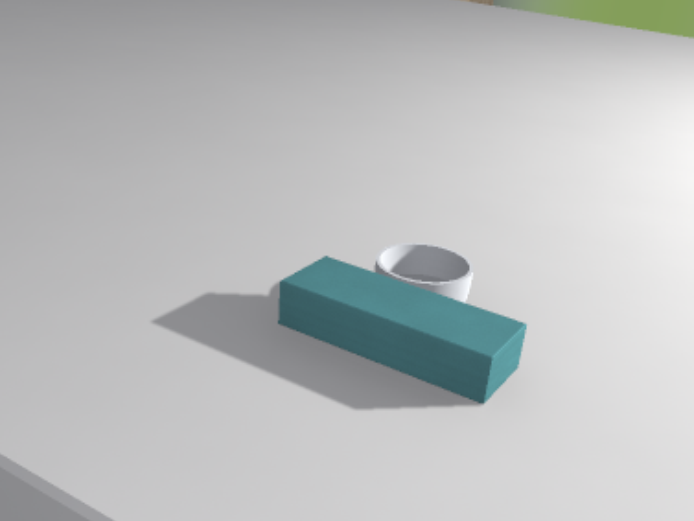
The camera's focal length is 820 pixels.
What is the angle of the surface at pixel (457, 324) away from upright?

~90 deg.

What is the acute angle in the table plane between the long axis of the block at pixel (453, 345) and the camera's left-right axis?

~33 deg.

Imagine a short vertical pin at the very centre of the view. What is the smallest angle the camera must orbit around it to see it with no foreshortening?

~24 deg.

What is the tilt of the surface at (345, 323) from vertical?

~0 deg.

